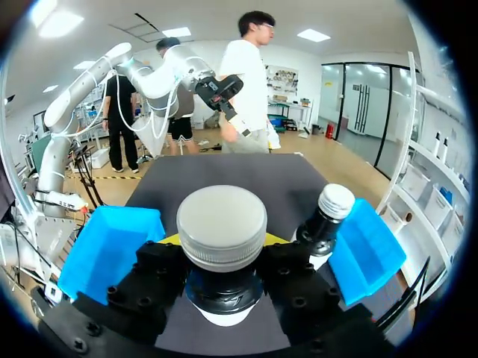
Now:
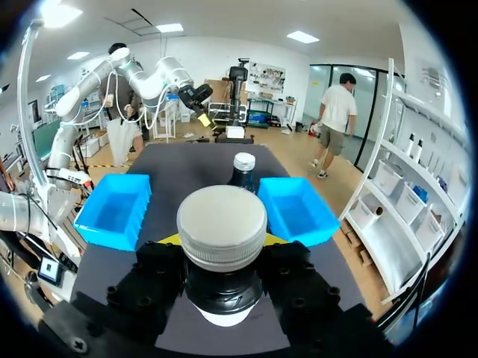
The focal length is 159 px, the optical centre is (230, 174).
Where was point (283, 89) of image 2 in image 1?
[297, 91]
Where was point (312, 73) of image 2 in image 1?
[325, 73]
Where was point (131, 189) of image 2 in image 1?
[135, 226]
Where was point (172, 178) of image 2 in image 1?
hidden
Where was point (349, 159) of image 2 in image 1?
[369, 160]
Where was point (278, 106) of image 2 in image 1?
[293, 109]
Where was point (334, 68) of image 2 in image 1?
[347, 66]
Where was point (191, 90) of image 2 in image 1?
[214, 83]
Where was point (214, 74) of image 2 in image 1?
hidden
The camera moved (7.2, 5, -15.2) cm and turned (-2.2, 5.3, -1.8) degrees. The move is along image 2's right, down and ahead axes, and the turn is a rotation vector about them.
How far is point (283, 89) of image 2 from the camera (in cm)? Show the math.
Match in image 1: (297, 91)
Lens distortion: too large to triangulate
Depth ≈ 405.5 cm
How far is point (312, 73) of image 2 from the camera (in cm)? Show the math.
Match in image 1: (325, 73)
Lens distortion: too large to triangulate
Depth ≈ 365.1 cm
